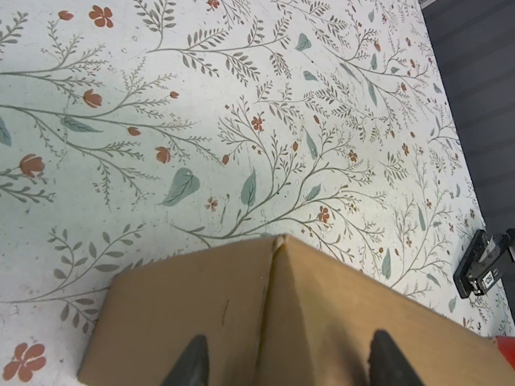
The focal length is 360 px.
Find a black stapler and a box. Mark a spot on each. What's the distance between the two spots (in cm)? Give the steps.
Black stapler: at (495, 253), depth ≈ 51.0 cm
Box: at (288, 313), depth ≈ 8.7 cm
Difference in the image plane ≈ 31.4 cm
Depth difference = 51.0 − 8.7 = 42.3 cm
Straight-line distance = √(difference in the image plane² + depth difference²) = √(31.4² + 42.3²) = 52.7 cm
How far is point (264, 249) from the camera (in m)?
0.103
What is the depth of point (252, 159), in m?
0.305
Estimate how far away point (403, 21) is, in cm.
63.2
